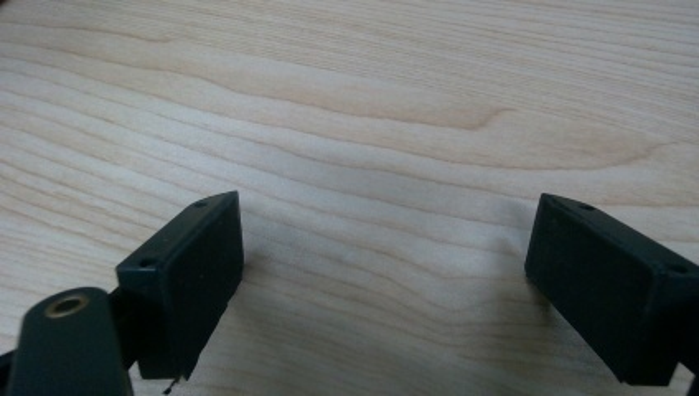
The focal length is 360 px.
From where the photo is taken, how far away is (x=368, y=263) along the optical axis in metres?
0.11

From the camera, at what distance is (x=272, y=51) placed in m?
0.14

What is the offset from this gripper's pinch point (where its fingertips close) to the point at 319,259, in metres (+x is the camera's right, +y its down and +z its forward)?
(-0.018, 0.012, -0.004)

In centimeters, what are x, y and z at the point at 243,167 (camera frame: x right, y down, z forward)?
(-3.5, -1.0, 12.0)

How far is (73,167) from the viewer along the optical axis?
4.74 inches

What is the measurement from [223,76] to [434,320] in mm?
114

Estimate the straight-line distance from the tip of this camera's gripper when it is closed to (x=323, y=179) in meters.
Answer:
0.02

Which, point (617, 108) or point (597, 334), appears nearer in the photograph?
point (597, 334)

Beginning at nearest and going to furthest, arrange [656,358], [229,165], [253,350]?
[656,358] → [253,350] → [229,165]

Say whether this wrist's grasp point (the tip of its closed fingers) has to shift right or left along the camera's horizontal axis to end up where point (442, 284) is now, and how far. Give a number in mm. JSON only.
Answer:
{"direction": "right", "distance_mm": 19}

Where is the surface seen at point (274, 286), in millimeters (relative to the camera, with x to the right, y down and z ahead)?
(-22, 26, 105)

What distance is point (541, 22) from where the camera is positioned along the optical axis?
5.88 inches

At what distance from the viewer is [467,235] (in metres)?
0.11

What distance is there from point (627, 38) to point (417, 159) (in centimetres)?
10.7

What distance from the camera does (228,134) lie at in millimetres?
125

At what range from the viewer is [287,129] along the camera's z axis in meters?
0.13

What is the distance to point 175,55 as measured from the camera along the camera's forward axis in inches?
5.57

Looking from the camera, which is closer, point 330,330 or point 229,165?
point 330,330

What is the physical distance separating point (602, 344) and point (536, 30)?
128 millimetres

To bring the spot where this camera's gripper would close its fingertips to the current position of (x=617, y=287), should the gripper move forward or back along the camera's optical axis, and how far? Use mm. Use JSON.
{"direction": "back", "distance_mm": 46}

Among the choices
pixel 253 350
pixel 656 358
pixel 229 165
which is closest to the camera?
pixel 656 358

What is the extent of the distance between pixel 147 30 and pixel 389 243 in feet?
0.44

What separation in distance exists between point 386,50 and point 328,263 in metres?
0.09

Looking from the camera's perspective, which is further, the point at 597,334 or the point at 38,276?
the point at 38,276

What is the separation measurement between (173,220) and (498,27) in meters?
0.14

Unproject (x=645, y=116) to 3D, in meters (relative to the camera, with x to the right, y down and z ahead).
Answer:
(0.107, -0.029, 0.129)

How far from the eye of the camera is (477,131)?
0.412 feet
